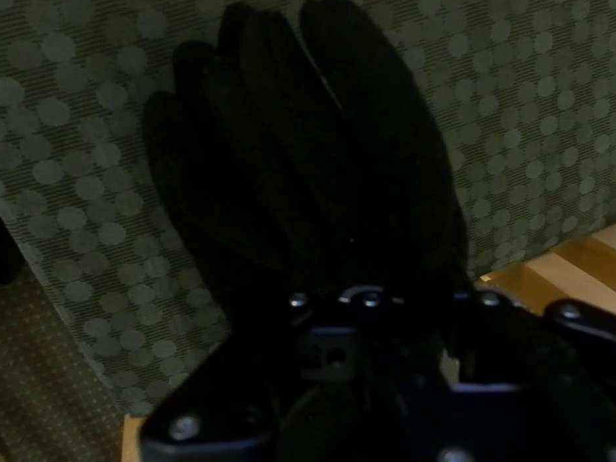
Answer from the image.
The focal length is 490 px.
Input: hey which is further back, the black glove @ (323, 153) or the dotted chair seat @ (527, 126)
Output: dotted chair seat
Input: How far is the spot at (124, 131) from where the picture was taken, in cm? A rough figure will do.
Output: 26
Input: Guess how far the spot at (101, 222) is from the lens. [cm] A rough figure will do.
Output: 27
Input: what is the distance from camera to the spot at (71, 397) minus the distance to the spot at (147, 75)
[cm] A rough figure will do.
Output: 78
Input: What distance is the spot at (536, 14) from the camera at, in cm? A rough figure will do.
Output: 29
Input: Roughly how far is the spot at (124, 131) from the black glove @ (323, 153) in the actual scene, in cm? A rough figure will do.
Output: 14
